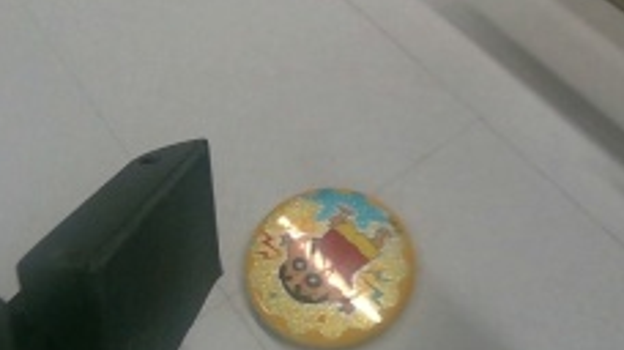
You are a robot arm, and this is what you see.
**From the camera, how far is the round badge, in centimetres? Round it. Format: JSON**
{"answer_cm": 16}

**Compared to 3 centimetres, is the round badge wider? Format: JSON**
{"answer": true}

